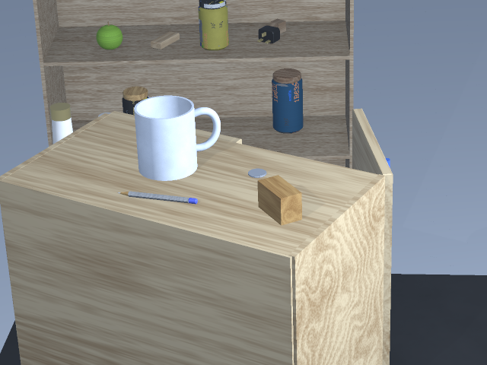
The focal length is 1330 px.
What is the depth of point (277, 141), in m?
3.391
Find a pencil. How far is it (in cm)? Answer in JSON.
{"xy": [160, 197], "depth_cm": 165.5}
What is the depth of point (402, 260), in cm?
389.9
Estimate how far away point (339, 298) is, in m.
1.654
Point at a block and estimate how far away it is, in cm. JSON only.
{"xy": [279, 200], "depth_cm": 157.6}
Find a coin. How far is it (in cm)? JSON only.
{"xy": [257, 172], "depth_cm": 171.4}
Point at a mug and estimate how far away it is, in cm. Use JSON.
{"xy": [170, 137], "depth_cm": 168.1}
